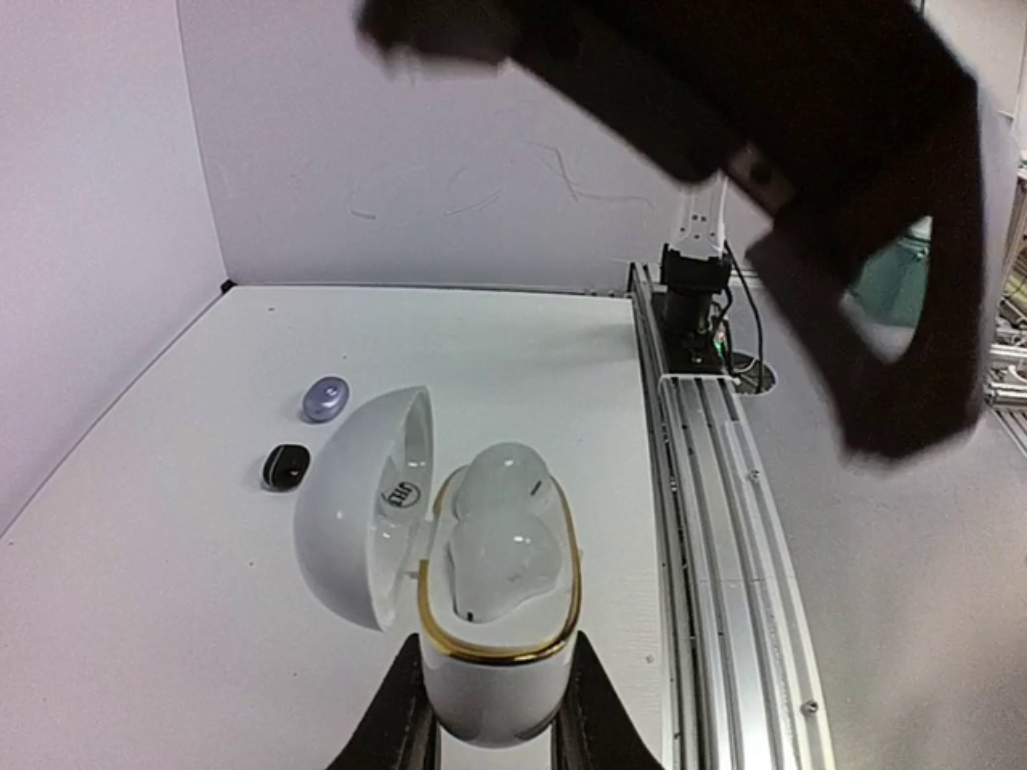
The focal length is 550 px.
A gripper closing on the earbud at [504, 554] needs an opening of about 0.5 inches.
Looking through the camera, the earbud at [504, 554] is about 2.6 inches away.
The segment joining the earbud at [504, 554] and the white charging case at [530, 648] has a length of 0.5 inches.
